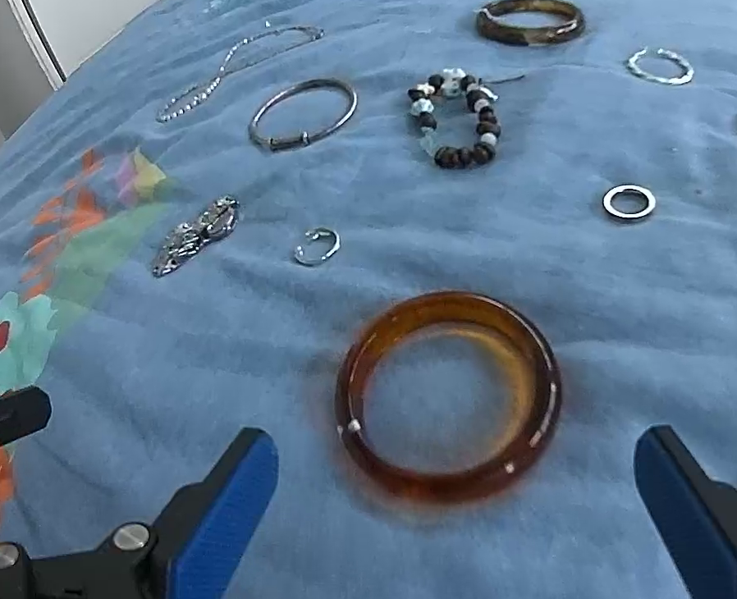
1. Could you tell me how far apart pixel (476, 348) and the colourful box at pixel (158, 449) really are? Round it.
There isn't a colourful box in this view.
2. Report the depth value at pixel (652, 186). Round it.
Seen from the camera, pixel (652, 186) lies at a depth of 18 cm.
